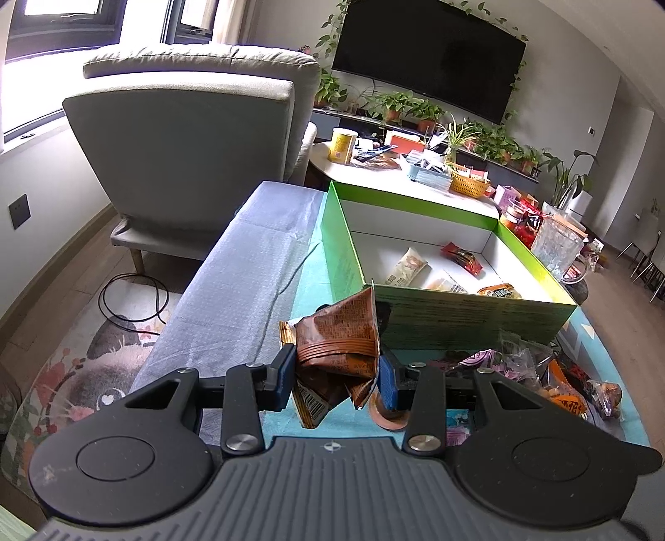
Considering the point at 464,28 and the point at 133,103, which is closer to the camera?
the point at 133,103

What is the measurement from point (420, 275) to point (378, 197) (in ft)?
0.375

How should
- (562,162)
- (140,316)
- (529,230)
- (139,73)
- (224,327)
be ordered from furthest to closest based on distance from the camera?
(562,162) → (529,230) → (140,316) → (139,73) → (224,327)

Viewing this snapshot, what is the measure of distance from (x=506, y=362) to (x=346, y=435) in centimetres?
13.9

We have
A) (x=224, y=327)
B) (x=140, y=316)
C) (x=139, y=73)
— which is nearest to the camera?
(x=224, y=327)

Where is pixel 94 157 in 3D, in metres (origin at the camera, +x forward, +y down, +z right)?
(0.578, -0.312, -0.606)

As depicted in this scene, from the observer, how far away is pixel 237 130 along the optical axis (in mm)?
542

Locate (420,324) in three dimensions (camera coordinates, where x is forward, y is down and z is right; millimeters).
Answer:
(253, 38, 75)

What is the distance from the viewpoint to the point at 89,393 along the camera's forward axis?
1.919ft

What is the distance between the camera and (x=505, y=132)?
7.786 ft

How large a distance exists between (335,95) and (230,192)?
1.901m

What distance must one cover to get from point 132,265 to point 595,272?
343.9 centimetres

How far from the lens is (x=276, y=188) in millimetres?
491

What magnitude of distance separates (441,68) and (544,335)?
2.631 metres

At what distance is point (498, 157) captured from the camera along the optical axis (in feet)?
7.649

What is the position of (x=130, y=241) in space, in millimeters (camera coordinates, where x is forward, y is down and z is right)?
(826, -119, -630)

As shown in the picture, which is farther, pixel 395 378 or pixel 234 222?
pixel 234 222

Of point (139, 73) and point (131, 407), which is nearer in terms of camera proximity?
point (131, 407)

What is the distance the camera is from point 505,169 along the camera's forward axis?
7.888ft

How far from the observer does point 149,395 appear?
77 millimetres

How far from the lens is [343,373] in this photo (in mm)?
129

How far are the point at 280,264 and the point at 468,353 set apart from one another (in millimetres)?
211

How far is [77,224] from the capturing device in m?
0.936
